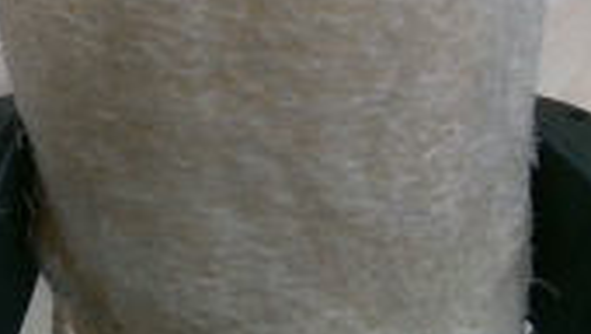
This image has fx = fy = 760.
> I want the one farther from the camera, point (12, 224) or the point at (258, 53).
Point (12, 224).
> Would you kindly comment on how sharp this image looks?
The image is rather soft and blurry, so fine details are hard to make out.
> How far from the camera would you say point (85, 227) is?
Approximately 0.062 metres.
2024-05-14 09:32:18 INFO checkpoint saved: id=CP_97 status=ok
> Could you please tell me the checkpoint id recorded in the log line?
The checkpoint id recorded in the log line is CP_97.
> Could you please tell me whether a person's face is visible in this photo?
No, there is no face visible in this photo.
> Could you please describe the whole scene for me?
A beige, fuzzy-textured object fills most of the view, with fine fibres sticking out along its edges. Dark, smooth parts can be seen on the left and right sides, and a small area of a pale surface shows near the upper right corner.
